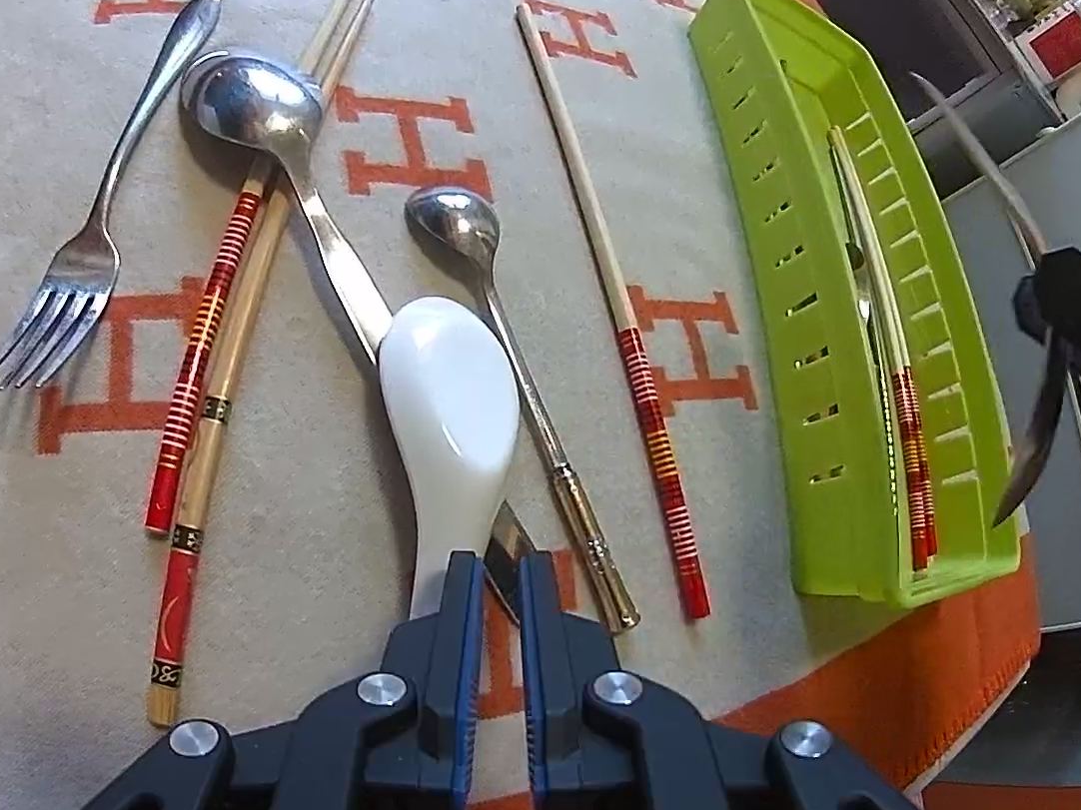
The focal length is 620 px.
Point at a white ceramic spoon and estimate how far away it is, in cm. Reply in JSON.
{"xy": [450, 393], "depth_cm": 14.1}
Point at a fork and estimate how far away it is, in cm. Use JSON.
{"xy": [72, 294], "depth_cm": 12.8}
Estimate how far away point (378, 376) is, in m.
0.156
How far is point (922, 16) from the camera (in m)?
0.551
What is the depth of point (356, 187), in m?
0.170
